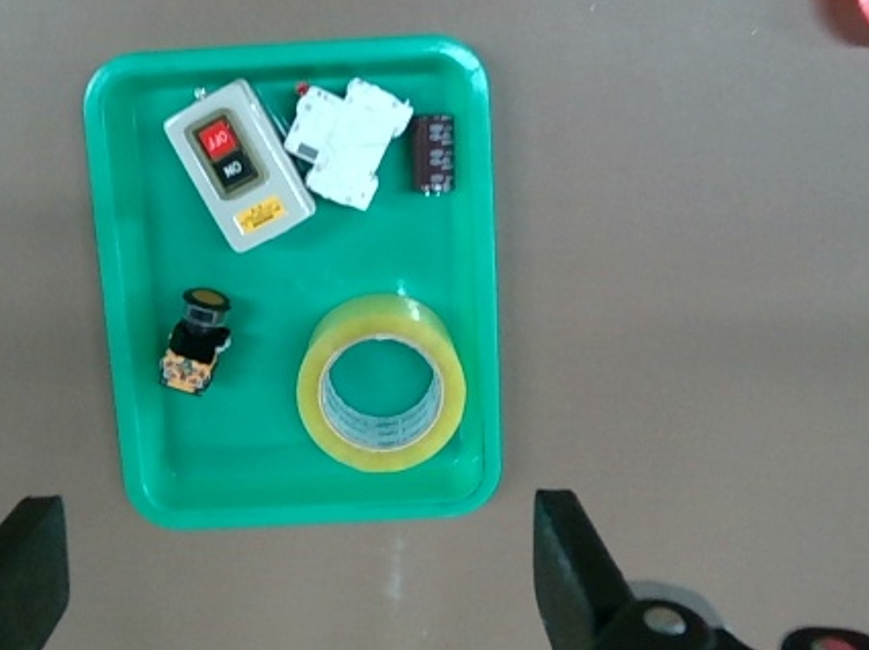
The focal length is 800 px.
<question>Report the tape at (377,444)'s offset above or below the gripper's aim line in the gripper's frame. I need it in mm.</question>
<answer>128 mm down.</answer>
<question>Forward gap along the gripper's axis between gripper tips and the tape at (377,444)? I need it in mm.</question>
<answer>358 mm.</answer>
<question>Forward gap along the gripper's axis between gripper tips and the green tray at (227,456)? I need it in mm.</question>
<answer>404 mm.</answer>
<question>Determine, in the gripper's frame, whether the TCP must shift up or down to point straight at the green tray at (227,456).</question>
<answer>Down.</answer>
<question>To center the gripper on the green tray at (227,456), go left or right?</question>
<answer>Left.</answer>
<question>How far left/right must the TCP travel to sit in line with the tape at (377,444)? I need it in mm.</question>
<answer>25 mm right.</answer>
